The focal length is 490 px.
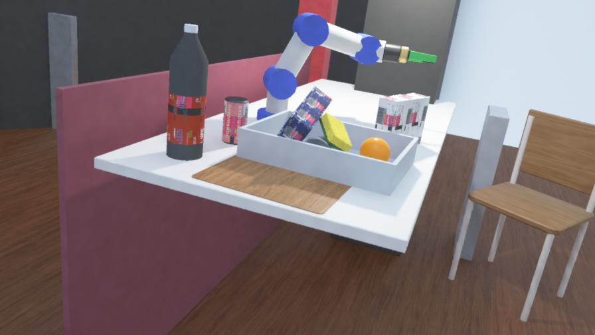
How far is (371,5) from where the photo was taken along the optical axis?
2.33 meters

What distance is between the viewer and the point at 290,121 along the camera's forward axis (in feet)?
3.95

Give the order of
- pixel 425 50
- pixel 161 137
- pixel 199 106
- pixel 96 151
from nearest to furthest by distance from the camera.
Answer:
pixel 199 106 < pixel 96 151 < pixel 161 137 < pixel 425 50

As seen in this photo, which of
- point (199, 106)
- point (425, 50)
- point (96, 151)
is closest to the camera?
point (199, 106)

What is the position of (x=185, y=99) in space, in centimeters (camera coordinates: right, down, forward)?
(-25.7, -15.6, 112.9)

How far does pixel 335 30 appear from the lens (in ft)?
5.23

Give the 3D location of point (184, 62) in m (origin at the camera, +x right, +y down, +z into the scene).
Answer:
(-0.253, -0.234, 1.102)

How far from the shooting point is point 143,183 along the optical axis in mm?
1463

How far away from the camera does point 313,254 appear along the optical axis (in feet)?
8.30

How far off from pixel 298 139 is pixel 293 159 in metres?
0.06

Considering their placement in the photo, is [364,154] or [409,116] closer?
[364,154]

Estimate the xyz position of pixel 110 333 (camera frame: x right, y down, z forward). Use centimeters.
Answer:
(-56.2, 49.8, 147.9)

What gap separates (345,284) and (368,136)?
1096mm

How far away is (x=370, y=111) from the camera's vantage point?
6.566 feet

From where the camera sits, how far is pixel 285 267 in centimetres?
237.2

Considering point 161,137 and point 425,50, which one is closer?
point 161,137

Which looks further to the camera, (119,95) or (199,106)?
(119,95)

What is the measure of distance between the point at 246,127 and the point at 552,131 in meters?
1.77

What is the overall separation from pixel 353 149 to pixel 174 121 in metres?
0.53

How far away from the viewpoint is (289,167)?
3.932 feet

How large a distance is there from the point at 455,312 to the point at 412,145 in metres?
1.22

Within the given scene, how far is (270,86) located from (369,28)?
100.0cm

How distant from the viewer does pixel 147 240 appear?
1554 millimetres
